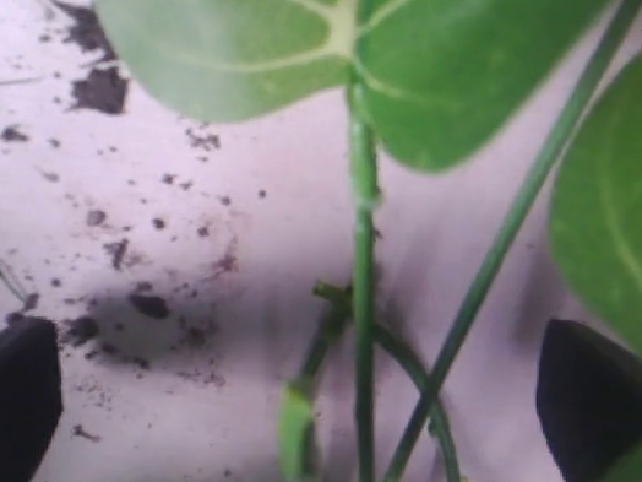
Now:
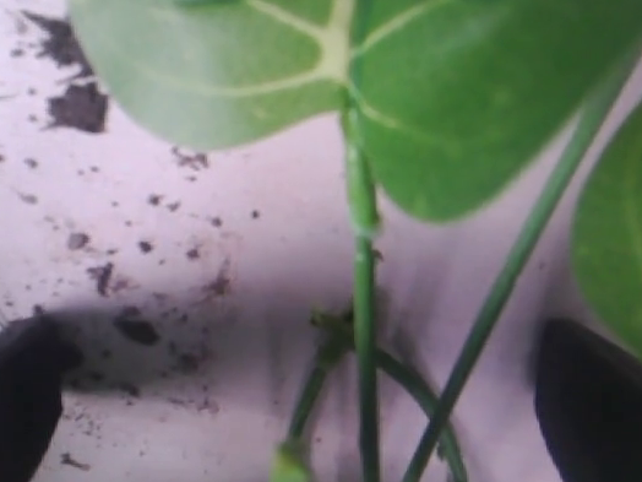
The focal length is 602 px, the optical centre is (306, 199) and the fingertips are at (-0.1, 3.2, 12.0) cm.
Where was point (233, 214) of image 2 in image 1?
[241, 193]
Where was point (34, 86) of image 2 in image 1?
[60, 70]
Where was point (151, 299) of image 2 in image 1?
[163, 275]
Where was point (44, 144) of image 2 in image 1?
[67, 124]
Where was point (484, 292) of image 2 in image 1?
[476, 268]
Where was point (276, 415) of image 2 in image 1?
[278, 389]
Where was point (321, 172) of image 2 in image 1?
[325, 153]
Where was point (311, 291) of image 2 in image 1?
[313, 269]
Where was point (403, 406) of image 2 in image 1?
[395, 383]
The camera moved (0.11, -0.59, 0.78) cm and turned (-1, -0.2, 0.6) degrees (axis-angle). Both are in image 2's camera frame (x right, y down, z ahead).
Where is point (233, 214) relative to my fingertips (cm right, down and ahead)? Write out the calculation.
Same point in image 1: (241, 193)
Lens distortion: small
With the camera's turn undone = (241, 193) rotated by (1, 0.2, -0.6) degrees = (243, 183)
Shift in y = 183 - 214 = -31 px
Pixels from centre = 183 - 199 = -16 px
Depth = (focal length * move down - pixels from centre * move ahead) / shift = (602 * (-0.59) - (-16) * 0.78) / (-31) = (-355.18 - (-12.48)) / (-31) = -342.7 / (-31) = 11.1 cm
Right of the camera = (x - centre x) * depth / focal length = (233 - 306) * 11.1 / 602 = -1.3 cm
Down from the camera = (y - centre y) * depth / focal length = (214 - 199) * 11.1 / 602 = 0.3 cm
Offset = (right, down, depth) - fingertips = (-1.3, 0.3, 11.1) - (-0.1, 3.2, 12.0) = (-1.2, -2.9, -0.9) cm
Between the fingers? no
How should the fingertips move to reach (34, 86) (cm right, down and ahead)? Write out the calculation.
Same point in image 1: (60, 70)
Lens distortion: small
With the camera's turn undone = (60, 70) rotated by (1, 0.2, -0.6) degrees = (60, 62)
Shift in x = 60 - 34 = 26 px
Pixels from centre = 60 - 306 = -246 px
Depth = (focal length * move right - pixels from centre * move ahead) / shift = (602 * 0.11 - (-246) * 0.78) / 26 = (66.22 - (-191.88)) / 26 = 258.1 / 26 = 9.9 cm
Right of the camera = (x - centre x) * depth / focal length = (34 - 306) * 9.9 / 602 = -4.5 cm
Down from the camera = (y - centre y) * depth / focal length = (86 - 199) * 9.9 / 602 = -1.9 cm
Offset = (right, down, depth) - fingertips = (-4.5, -1.9, 9.9) - (-0.1, 3.2, 12.0) = (-4.4, -5.1, -2.1) cm
Between the fingers? no
